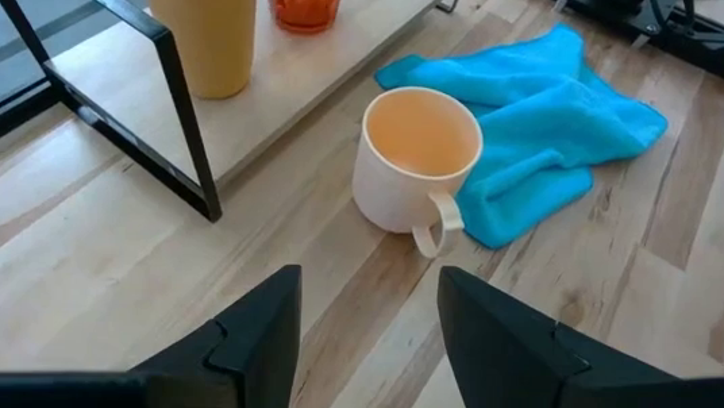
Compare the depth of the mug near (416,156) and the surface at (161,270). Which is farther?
the mug near (416,156)
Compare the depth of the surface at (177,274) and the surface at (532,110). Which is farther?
the surface at (532,110)
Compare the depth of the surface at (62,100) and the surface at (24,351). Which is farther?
the surface at (62,100)
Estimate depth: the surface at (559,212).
40.8 cm
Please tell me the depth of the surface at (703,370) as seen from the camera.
34.4 cm
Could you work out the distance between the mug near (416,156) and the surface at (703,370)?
27.5 cm
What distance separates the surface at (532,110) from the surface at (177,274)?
34.8 cm
